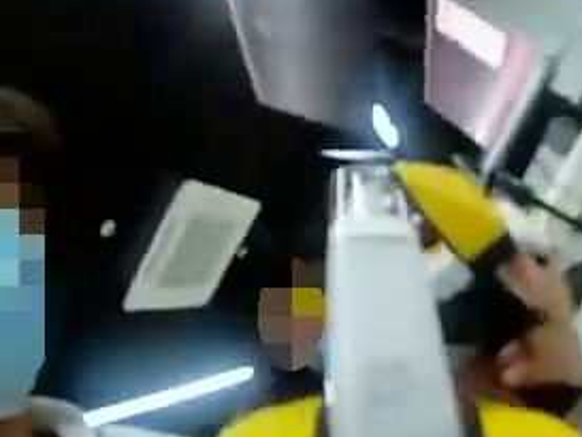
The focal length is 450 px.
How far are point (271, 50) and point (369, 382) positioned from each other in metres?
0.994

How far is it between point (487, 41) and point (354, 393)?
0.731m

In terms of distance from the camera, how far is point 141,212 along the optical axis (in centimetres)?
280.1

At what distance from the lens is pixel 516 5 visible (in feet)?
12.968

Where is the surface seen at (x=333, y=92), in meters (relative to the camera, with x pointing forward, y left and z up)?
(1.031, -0.094, 0.298)

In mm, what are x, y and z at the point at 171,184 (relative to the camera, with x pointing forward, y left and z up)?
(2853, 788, 216)

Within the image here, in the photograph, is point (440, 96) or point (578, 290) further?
point (440, 96)

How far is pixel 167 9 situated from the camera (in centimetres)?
219.5

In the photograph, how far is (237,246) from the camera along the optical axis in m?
3.455

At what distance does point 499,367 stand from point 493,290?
41mm

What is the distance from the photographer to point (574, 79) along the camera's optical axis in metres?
3.656

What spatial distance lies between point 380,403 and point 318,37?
0.894 metres

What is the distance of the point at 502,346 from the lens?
0.668ft

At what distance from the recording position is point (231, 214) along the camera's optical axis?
3185mm

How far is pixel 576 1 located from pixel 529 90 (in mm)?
4437

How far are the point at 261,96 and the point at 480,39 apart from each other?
66.1 centimetres

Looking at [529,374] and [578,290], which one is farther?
[578,290]

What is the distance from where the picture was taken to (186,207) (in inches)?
107.87

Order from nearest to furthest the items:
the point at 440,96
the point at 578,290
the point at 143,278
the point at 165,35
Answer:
the point at 578,290 < the point at 440,96 < the point at 165,35 < the point at 143,278

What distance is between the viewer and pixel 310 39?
90.0 cm

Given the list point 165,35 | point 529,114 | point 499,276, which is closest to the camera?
point 499,276

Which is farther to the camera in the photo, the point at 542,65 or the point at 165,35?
the point at 165,35

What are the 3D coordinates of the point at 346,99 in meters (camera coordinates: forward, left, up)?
(1.032, -0.125, 0.284)
